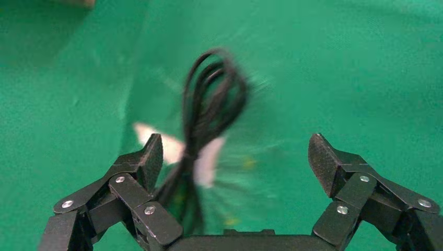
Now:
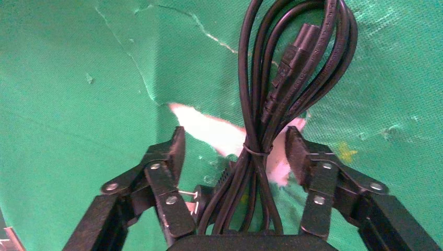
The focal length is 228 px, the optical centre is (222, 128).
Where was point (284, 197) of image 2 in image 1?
[214, 195]
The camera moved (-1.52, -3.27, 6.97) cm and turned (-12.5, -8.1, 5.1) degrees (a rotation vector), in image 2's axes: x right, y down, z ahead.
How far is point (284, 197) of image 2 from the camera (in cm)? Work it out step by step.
Same point in image 1: (214, 195)
Lens distortion: small
Without the rotation = (214, 195) rotated by (12.5, 8.1, -5.1) degrees = (250, 143)
Shift in y = 143 - 197 = -54 px
Pixels from centre = 143 - 128 = 15 px
Depth = (focal length * move down - pixels from centre * move ahead) / shift = (228 * (-3.27) - 15 * 6.97) / (-54) = (-745.56 - 104.55) / (-54) = -850.11 / (-54) = 15.7 cm
